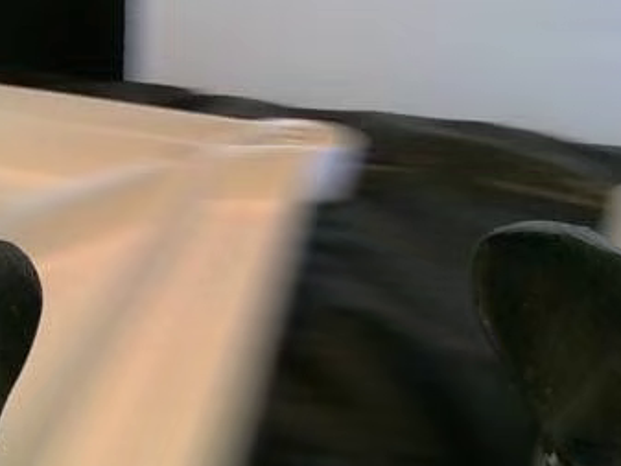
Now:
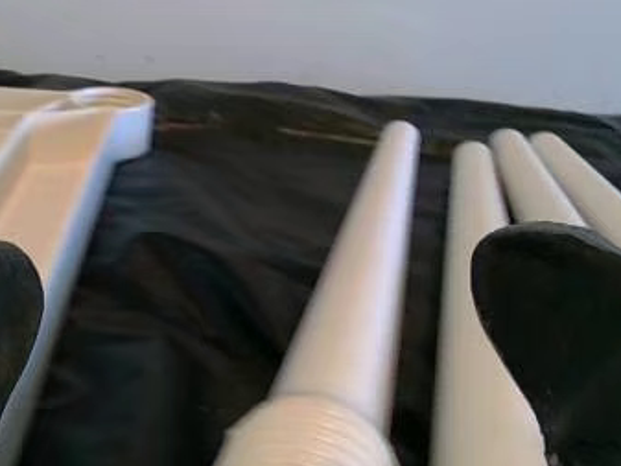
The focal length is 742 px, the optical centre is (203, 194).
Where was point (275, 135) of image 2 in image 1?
[482, 186]
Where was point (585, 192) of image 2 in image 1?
out of view
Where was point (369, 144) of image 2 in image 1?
[595, 206]
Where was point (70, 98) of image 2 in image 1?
[256, 131]
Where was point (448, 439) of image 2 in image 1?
out of view
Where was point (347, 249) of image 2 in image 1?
hidden
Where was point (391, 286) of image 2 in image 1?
out of view
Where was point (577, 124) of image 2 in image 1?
out of view
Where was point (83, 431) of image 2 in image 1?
out of view
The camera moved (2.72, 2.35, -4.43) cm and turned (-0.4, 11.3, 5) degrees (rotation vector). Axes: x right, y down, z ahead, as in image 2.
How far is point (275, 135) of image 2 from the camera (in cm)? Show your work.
Same point in image 1: (482, 186)
Lens distortion: small
Without the rotation = (482, 186) rotated by (0.4, -11.3, -5) degrees = (323, 164)
Shift in x = 323 - 275 = 48 px
Pixels from centre = 323 - 203 = 120 px
Depth = (focal length · move right - pixels from centre · move ahead) / shift = (742 · 2.72 - 120 · (-4.43)) / 48 = (2018.24 - (-531.6)) / 48 = 2549.84 / 48 = 53.1 cm
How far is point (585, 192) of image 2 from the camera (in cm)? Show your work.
Same point in image 1: out of view, so can't triangulate
Estimated depth ≈ 41.1 cm
